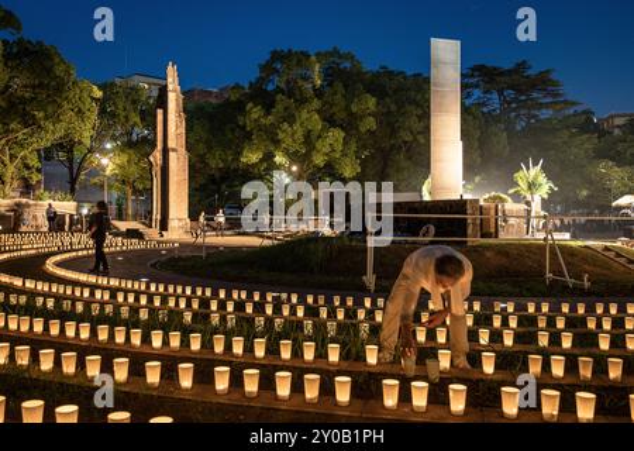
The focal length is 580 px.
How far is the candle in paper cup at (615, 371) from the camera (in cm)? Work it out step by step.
Edge pixels: (615, 357), (615, 381)
Real span ≈ 18.5 cm
Apparent span = 381 - 357 = 24 px
Depth = focal length · real span / apparent span = 580 · 18.5 / 24 = 447.1 cm
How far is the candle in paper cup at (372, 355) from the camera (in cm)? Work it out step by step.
Edge pixels: (371, 344), (371, 365)
Real span ≈ 17.5 cm
Apparent span = 365 - 344 = 21 px
Depth = focal length · real span / apparent span = 580 · 17.5 / 21 = 483.3 cm
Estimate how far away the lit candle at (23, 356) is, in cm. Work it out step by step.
Edge pixels: (22, 345), (22, 366)
Real span ≈ 16.6 cm
Apparent span = 366 - 345 = 21 px
Depth = focal length · real span / apparent span = 580 · 16.6 / 21 = 458.5 cm
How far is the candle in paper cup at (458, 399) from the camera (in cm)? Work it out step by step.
Edge pixels: (457, 383), (457, 415)
Real span ≈ 20.5 cm
Apparent span = 415 - 383 = 32 px
Depth = focal length · real span / apparent span = 580 · 20.5 / 32 = 371.6 cm
